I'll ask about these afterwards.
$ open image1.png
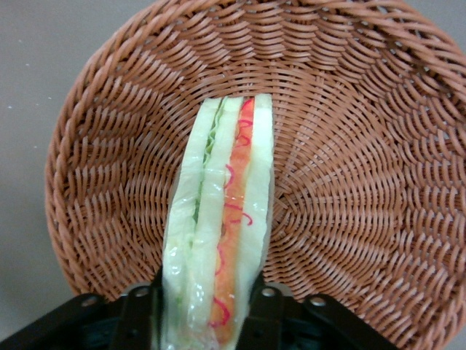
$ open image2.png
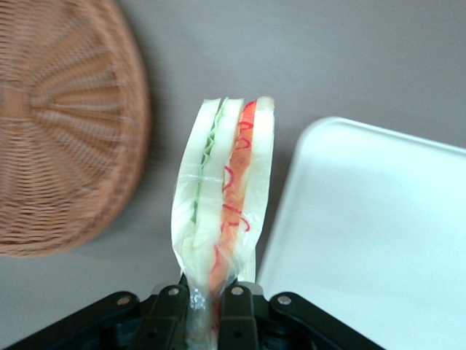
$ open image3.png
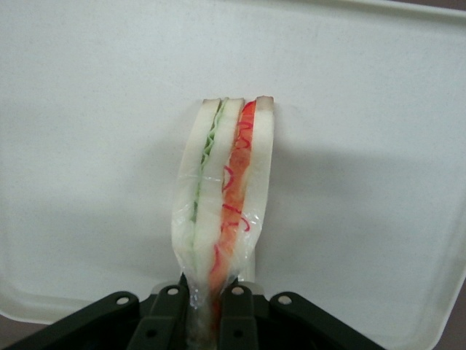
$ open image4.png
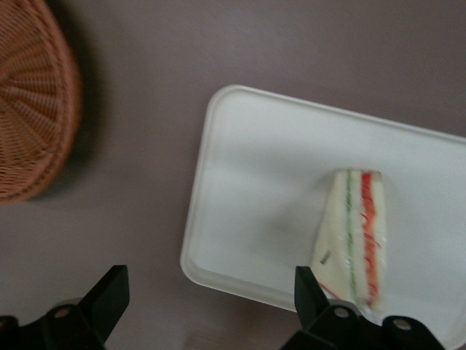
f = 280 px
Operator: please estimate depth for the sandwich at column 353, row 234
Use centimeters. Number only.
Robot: 28.1
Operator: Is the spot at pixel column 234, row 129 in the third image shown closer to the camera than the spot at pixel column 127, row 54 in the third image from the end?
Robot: Yes
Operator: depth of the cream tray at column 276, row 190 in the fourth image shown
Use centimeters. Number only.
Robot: 34.3
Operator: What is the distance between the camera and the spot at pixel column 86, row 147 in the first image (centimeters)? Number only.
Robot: 18.9
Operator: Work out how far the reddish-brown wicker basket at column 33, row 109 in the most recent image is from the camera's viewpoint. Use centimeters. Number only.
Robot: 34.6
